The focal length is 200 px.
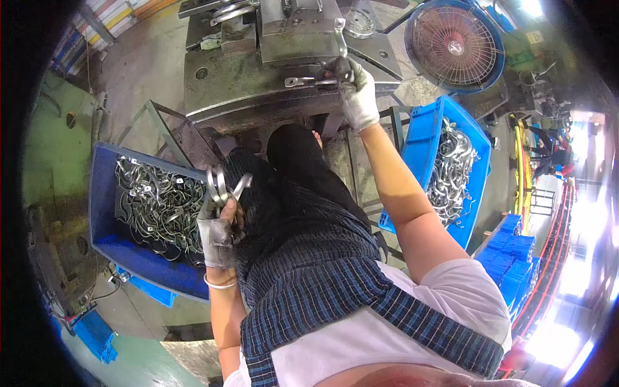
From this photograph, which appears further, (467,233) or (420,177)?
(467,233)

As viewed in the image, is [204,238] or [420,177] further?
[420,177]

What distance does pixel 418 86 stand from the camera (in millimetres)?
1268

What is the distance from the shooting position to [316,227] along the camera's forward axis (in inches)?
16.67

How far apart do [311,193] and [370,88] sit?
281 mm

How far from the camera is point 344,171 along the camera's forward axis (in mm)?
1146

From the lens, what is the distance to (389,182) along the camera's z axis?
31.3 cm

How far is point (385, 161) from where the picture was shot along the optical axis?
1.004 feet

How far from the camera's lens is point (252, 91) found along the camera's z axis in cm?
28.4

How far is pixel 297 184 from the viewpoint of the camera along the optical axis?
0.489 meters

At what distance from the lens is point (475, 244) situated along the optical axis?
1508 millimetres

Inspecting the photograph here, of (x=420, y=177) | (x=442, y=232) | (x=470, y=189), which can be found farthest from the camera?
(x=470, y=189)

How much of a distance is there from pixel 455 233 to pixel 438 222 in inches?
18.89

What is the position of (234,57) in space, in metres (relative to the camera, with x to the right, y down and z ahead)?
(-0.161, -0.229, 0.265)

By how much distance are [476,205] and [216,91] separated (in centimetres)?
83.0

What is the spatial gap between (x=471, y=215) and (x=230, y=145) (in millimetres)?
978

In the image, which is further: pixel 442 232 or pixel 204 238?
pixel 442 232

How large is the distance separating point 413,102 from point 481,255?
1.477 metres

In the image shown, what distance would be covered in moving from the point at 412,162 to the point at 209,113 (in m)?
0.552

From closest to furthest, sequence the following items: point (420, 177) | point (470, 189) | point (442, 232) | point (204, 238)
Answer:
point (204, 238), point (442, 232), point (420, 177), point (470, 189)

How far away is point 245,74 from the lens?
10.83 inches

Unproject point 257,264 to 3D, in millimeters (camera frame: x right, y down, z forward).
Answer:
(-143, 159, 376)

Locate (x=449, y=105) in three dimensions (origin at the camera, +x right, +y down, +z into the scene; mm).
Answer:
(435, -289, 556)
